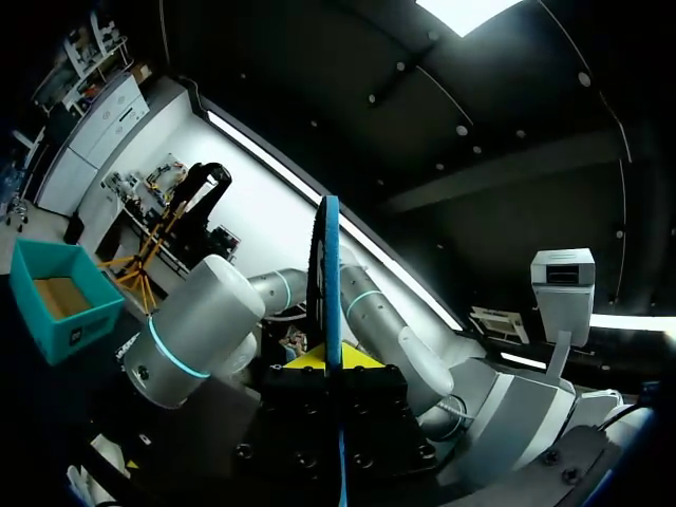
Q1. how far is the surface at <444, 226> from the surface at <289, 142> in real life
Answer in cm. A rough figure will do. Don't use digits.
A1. Two hundred fifty-one centimetres.

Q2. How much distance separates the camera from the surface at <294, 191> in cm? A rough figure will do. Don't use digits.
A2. Three hundred twenty-one centimetres.

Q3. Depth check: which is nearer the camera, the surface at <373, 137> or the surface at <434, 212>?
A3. The surface at <373, 137>.

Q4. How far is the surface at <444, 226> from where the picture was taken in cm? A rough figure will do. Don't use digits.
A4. Two hundred ninety-nine centimetres.

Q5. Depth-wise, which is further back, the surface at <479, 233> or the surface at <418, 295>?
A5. The surface at <418, 295>.

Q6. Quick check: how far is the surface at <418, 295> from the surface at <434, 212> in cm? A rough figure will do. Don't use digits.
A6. One hundred fifty-nine centimetres.

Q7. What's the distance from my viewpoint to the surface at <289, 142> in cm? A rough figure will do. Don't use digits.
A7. Two hundred seventy-five centimetres.

